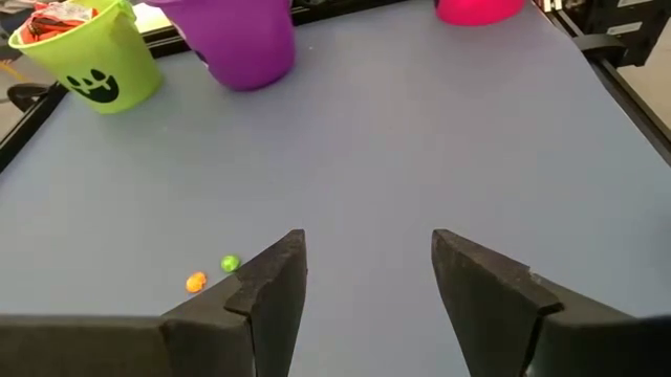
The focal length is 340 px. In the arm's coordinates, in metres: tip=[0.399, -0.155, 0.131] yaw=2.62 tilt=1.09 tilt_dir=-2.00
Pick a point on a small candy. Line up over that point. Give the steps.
Small candy: pixel (229, 261)
Going straight down, the gripper lands at: (394, 365)
Offset right in the image ≈ -0.123 m
Offset up in the image ≈ 0.082 m
Image right, in the arm's axes = (cos(yaw), sin(yaw)) = (cos(2.62), sin(2.62)) = (-0.867, 0.498)
Image up, in the arm's axes = (-sin(yaw), cos(yaw)) = (-0.498, -0.867)
Move = offset right × image right + offset up × image up = -0.123 × (-0.867, 0.498) + 0.082 × (-0.498, -0.867) = (0.066, -0.132) m
Goal = tip + move = (0.399, -0.155) + (0.066, -0.132) = (0.465, -0.287) m
Distance to move = √(0.066² + (-0.132)²) = 0.148 m
Already lined up (within 0.02 m)? 0.148 ≥ 0.02, so no
